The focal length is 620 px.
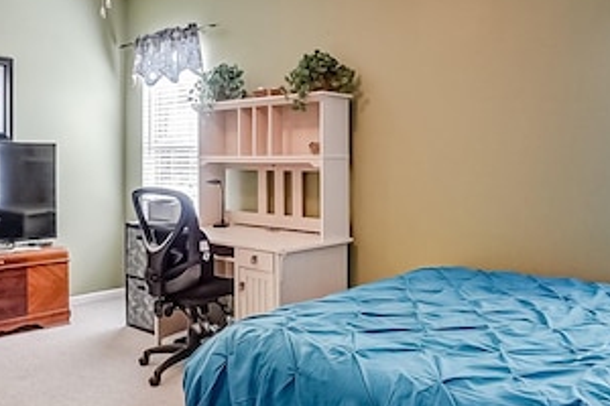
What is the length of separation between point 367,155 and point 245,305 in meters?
1.13

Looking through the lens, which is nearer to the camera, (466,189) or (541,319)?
(541,319)

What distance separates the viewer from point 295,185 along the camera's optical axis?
4.01m

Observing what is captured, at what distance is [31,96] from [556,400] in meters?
4.64

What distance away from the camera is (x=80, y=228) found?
208 inches

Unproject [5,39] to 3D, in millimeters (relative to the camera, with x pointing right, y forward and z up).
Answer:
(-2274, 4760, 1253)

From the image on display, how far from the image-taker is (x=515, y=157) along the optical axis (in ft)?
9.94

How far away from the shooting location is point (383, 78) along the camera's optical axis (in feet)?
11.8

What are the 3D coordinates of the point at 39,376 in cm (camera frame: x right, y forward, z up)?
(-148, 358, -96)

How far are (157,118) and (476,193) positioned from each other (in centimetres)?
306

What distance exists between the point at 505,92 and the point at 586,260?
2.96ft

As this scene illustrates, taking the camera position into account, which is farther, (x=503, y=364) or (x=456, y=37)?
(x=456, y=37)

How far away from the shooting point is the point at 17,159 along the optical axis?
14.7 feet

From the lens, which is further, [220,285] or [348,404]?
[220,285]

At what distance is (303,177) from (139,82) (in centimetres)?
217

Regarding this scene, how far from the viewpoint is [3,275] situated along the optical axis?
4.33 meters

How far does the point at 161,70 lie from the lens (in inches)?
194

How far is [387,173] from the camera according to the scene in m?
3.61

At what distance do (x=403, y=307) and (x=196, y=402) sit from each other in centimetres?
79

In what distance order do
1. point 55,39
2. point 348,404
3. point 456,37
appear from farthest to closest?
point 55,39 → point 456,37 → point 348,404

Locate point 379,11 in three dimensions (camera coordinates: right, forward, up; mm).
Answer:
(439, 3571, 1130)

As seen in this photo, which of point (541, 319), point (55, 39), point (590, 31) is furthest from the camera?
point (55, 39)

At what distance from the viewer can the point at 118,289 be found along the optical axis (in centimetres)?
559
